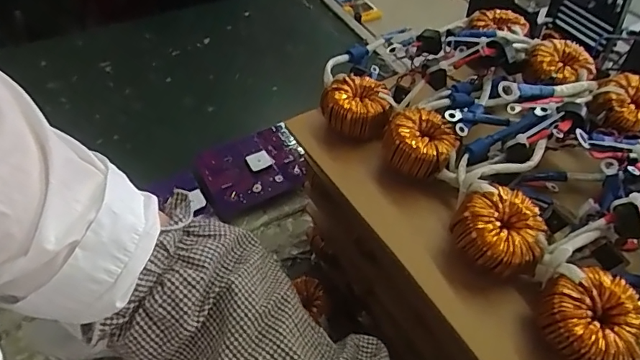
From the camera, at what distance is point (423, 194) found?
1.236ft

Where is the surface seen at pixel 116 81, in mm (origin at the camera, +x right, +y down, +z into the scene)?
(-381, -186, 864)

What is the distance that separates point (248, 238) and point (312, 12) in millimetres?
815

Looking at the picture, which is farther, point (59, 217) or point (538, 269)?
point (538, 269)

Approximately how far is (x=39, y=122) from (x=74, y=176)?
1.38 inches

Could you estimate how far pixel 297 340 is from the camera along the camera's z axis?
312mm

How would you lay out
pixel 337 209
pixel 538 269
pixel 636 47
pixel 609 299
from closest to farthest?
pixel 609 299, pixel 538 269, pixel 337 209, pixel 636 47

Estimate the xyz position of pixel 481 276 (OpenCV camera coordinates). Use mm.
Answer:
(118, 70, 332)

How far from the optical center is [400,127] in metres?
0.370

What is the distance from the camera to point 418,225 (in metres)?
0.356

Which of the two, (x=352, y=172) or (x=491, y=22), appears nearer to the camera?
(x=352, y=172)

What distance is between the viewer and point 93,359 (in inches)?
20.66

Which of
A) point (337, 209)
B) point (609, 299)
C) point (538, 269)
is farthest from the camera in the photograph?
point (337, 209)

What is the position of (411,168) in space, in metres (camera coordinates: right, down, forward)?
(0.076, -0.009, 0.374)

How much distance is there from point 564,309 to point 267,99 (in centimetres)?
65.8

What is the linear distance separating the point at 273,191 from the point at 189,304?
38.6cm

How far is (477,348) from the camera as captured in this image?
30.0 centimetres

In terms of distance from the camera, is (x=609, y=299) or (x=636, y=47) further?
(x=636, y=47)

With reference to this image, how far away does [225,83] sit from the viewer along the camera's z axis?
0.862 meters

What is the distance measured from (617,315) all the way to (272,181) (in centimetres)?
48.2

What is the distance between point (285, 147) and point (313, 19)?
46.3 cm

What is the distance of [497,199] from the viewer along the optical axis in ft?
1.034

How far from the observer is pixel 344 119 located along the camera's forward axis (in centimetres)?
40.6
